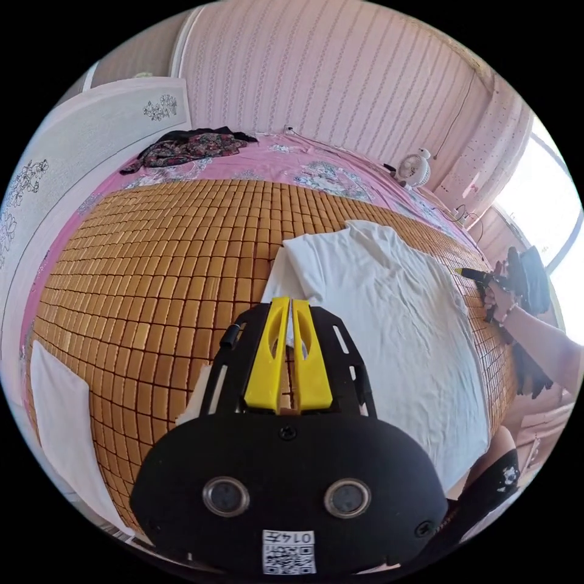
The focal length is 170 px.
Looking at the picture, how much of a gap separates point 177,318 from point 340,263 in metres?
0.27

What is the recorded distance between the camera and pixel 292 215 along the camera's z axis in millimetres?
354

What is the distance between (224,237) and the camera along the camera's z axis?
0.914 feet

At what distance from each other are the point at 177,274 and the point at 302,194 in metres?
0.37

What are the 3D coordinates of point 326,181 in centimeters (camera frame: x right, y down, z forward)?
(11.8, -41.3, 52.1)

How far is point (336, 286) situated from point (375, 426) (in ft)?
0.76

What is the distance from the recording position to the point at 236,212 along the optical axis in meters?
0.32

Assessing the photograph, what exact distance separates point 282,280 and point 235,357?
0.593 feet

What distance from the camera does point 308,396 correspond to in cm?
6.2

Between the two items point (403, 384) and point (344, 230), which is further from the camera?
point (344, 230)

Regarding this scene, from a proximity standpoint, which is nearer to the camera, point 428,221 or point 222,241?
point 222,241

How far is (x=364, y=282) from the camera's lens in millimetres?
287

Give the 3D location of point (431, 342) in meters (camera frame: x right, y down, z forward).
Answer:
(0.261, 0.083, 0.257)

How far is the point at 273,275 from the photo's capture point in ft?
0.82

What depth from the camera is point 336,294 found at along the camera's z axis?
0.26m

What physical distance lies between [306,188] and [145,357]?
0.54m

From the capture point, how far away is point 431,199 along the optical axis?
90.2 centimetres

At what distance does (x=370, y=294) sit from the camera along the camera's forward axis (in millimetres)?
278

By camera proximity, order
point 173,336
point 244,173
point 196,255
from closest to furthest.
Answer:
point 173,336, point 196,255, point 244,173

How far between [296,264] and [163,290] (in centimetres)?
20.3

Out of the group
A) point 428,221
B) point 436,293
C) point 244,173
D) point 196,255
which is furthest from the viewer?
point 428,221

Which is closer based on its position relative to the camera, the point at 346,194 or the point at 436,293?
the point at 436,293

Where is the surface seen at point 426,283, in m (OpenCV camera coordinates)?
(0.320, -0.035, 0.340)
